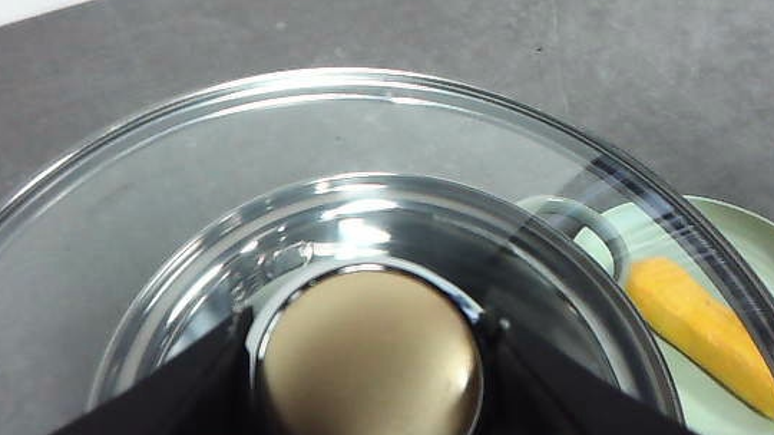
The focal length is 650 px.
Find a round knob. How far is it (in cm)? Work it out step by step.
Position in the image: (371, 365)
Opposite edges: (276, 427), (469, 330)
Span in pixels = √((469 − 276)² + (427 − 330)²) = 216 px
Real span ≈ 3.6 cm
Distance from the camera = focal length × real span ÷ span in pixels = 650 × 3.6 ÷ 216 = 10.8 cm
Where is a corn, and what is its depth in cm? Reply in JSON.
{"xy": [680, 309], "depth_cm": 42.0}
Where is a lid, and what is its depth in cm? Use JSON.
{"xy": [7, 336], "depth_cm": 42.9}
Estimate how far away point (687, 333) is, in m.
0.418
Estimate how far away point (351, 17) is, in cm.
66.6
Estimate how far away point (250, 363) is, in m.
0.115
